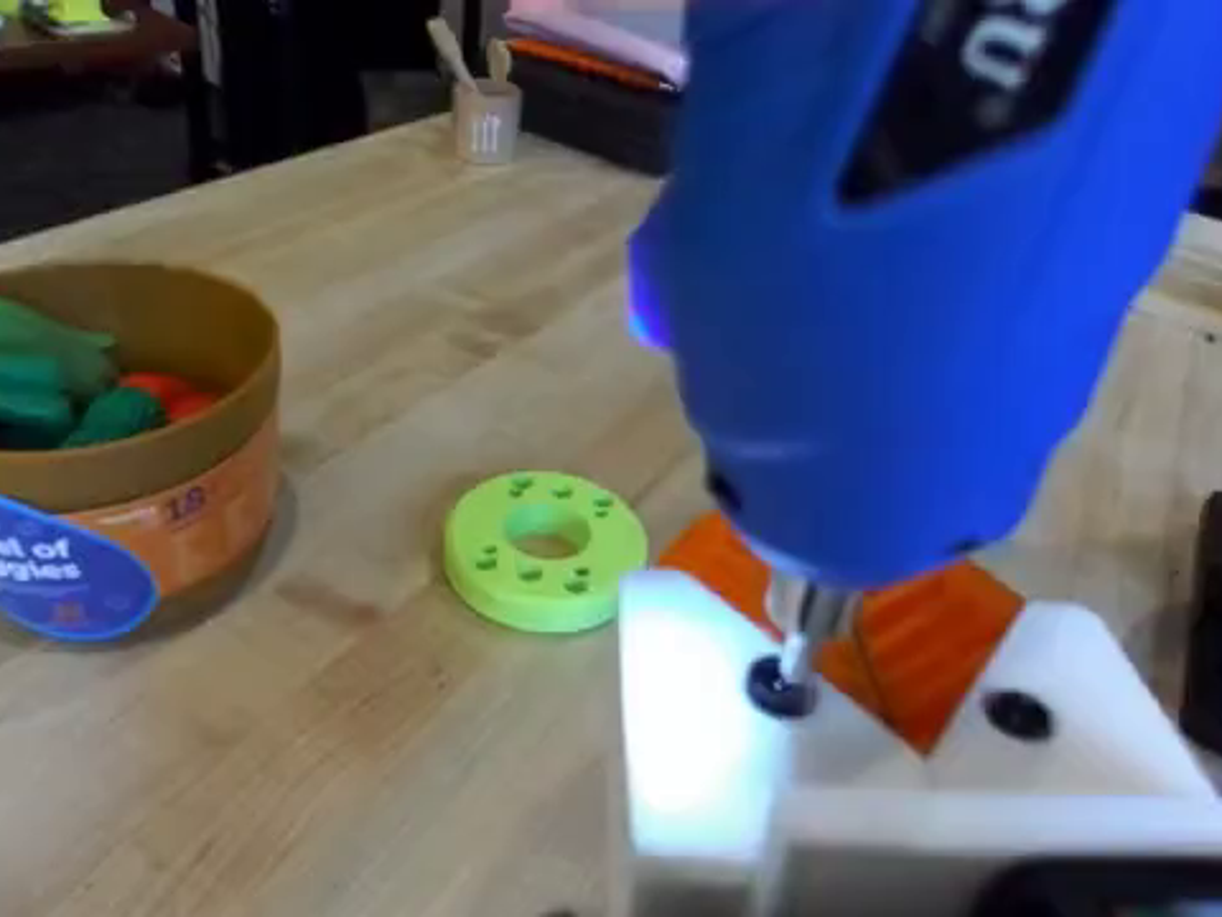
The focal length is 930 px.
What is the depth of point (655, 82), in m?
0.844
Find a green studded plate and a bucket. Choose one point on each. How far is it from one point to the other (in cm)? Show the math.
Green studded plate: at (540, 533), depth: about 41.7 cm
Bucket: at (100, 536), depth: about 30.7 cm
Gap in the image plane: about 14.2 cm
Depth gap = 41.7 - 30.7 = 11.0 cm
Total distance = sqrt(gap in the image plane^2 + depth gap^2) = sqrt(14.2^2 + 11.0^2) = 18.0 cm
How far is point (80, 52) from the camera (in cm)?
135.7
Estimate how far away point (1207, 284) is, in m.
0.717
